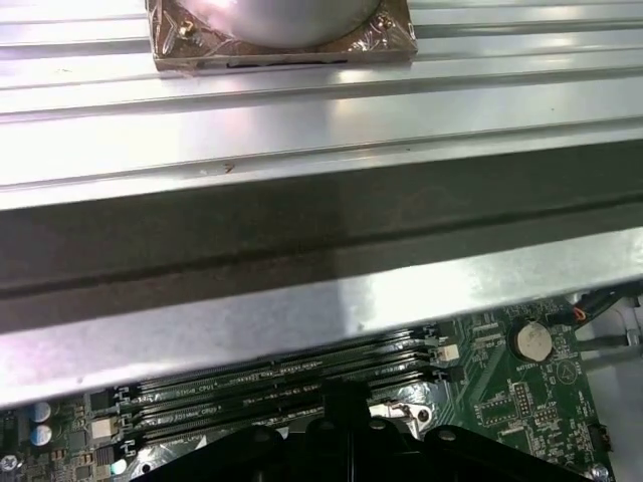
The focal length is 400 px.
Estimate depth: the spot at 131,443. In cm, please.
16
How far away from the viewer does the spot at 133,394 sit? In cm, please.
16
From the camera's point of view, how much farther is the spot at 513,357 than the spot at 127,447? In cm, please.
5
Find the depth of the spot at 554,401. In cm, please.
21
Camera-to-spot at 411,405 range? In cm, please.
19
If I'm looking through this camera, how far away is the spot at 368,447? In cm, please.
10
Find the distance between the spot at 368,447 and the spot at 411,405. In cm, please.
10
